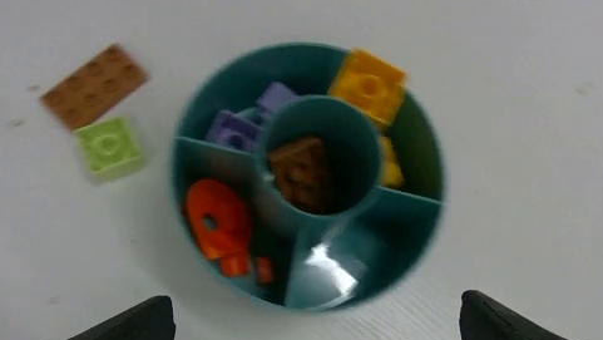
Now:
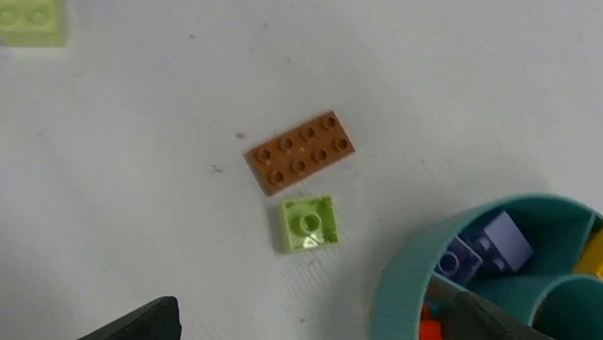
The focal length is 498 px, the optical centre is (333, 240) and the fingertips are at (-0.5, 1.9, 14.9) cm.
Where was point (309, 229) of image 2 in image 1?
[108, 150]
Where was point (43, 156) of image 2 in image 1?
out of view
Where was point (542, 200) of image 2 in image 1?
[303, 56]
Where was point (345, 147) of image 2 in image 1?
[130, 71]
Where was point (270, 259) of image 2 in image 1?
[87, 190]
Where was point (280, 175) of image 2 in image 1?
[74, 110]
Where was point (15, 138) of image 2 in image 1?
out of view
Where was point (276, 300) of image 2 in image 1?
[102, 226]
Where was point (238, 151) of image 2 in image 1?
[35, 101]
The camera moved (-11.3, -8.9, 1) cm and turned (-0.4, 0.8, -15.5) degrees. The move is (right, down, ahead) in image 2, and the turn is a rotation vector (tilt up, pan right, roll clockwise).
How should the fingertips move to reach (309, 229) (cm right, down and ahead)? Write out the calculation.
Same point in image 1: (108, 150)
Lens distortion: small
With the camera's turn undone = (108, 150) rotated by (0.4, -0.8, 15.5) degrees = (132, 88)
Shift in x = 132 - 309 = -177 px
Pixels from centre = 132 - 333 = -201 px
Depth = (focal length * move right - pixels from centre * move ahead) / shift = (498 * (-11.3) - (-201) * 1) / (-177) = (-5627.4 - (-201)) / (-177) = -5426.4 / (-177) = 30.7 cm
Right of the camera = (x - centre x) * depth / focal length = (309 - 333) * 30.7 / 498 = -1.5 cm
Down from the camera = (y - centre y) * depth / focal length = (229 - 240) * 30.7 / 498 = -0.7 cm
Offset = (right, down, depth) - fingertips = (-1.5, -0.7, 30.7) - (-0.5, 1.9, 14.9) = (-1.0, -2.6, 15.8) cm
Between the fingers? no
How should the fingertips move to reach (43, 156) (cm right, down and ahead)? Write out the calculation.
Same point in image 1: out of view, so can't triangulate
Depth: about 28.6 cm
Right of the camera: about -16.9 cm
Down from the camera: about -4.9 cm
Offset = (right, down, depth) - fingertips = (-16.9, -4.9, 28.6) - (-0.5, 1.9, 14.9) = (-16.4, -6.8, 13.7) cm
Between the fingers? no
